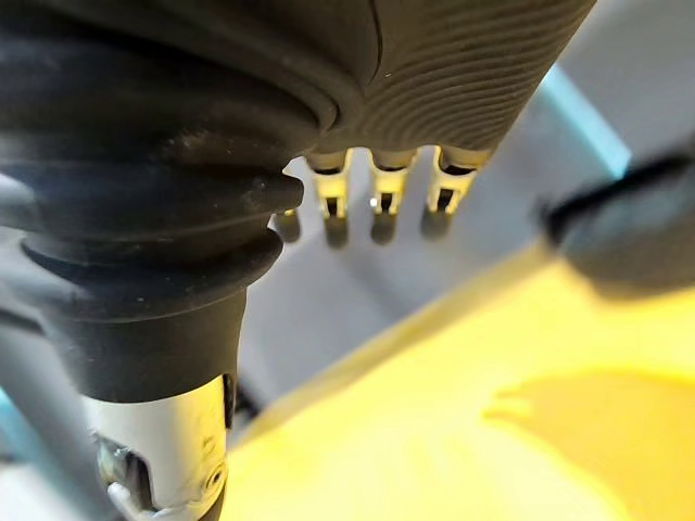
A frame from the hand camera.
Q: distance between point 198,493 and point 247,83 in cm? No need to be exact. I'd say 8cm.
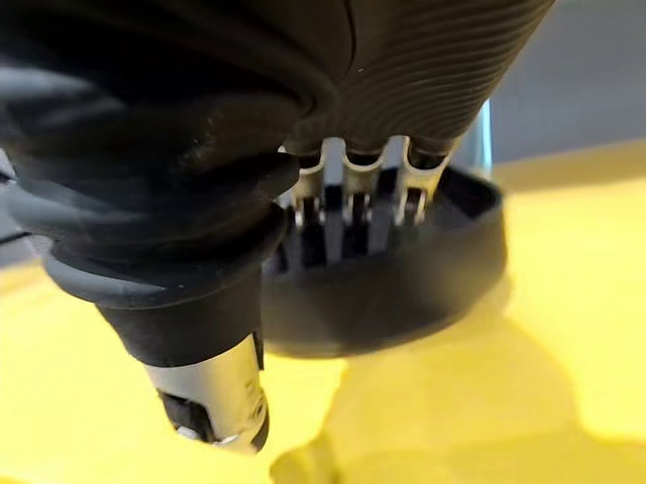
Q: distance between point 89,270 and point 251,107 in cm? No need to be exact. I'd say 4cm.
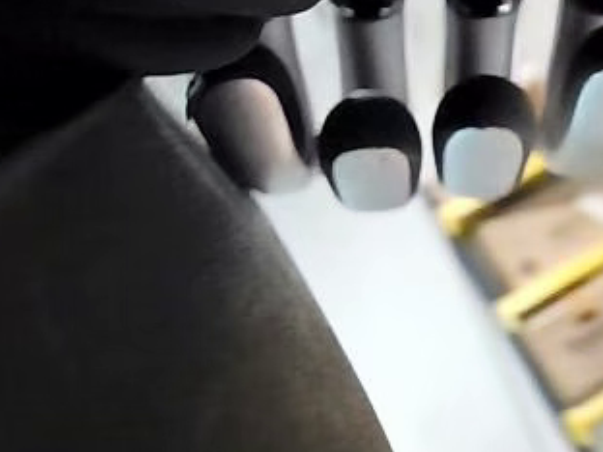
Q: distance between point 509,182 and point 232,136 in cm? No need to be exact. I'd say 6cm.
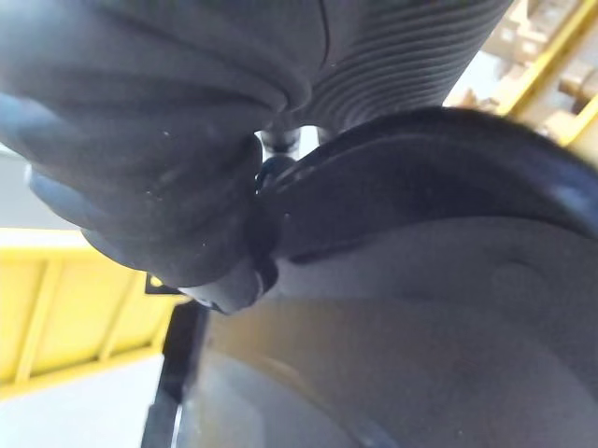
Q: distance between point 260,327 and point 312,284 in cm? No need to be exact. I'd say 4cm.
